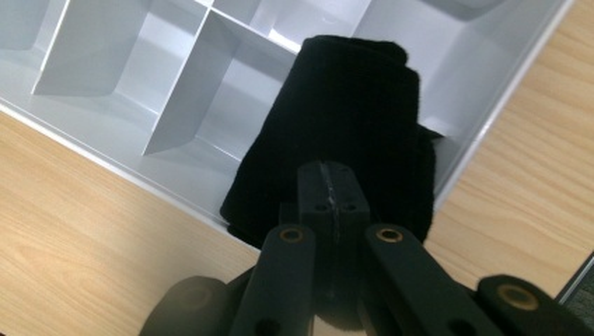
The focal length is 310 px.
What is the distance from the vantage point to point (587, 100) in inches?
7.03

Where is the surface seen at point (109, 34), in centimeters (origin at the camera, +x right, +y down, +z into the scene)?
(-10.6, -7.6, 17.1)

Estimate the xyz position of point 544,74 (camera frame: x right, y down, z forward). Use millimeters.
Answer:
(146, -55, 179)

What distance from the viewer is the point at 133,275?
0.219m

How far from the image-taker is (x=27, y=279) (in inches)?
8.93

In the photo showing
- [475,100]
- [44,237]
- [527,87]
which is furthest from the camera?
[44,237]

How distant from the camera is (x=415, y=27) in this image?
0.584 ft

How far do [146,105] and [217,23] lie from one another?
8.5 centimetres

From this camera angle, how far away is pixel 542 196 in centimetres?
18.9

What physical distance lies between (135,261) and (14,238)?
0.093m

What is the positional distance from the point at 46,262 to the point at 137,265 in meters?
0.071

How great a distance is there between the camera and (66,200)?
21.5 cm

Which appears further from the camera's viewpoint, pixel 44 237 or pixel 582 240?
pixel 44 237

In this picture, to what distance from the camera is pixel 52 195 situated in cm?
21.5

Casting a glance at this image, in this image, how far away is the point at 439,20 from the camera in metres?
0.176

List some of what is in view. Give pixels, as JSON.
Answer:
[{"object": "rolled black cloth", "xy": [350, 132]}]

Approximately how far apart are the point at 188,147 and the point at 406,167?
0.438ft

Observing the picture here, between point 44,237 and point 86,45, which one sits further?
point 44,237
